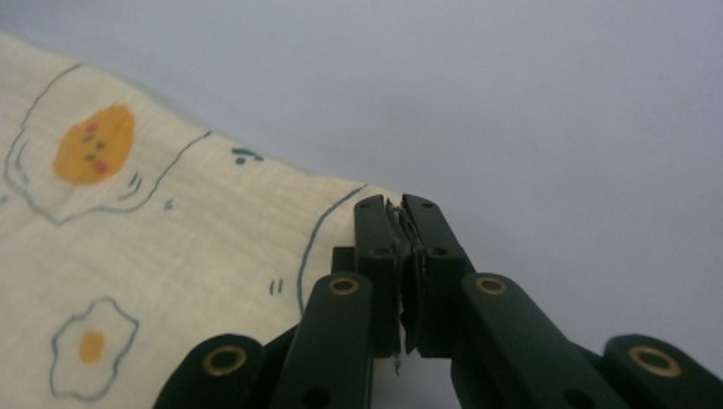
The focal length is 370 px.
range the surface at x=196, y=50 to the surface at x=278, y=363 (millimetres): 179
front-most of the surface at x=147, y=157, the surface at x=278, y=363: surface at x=278, y=363
the surface at x=24, y=161 farther than the surface at x=241, y=258 by (millimetres): 37
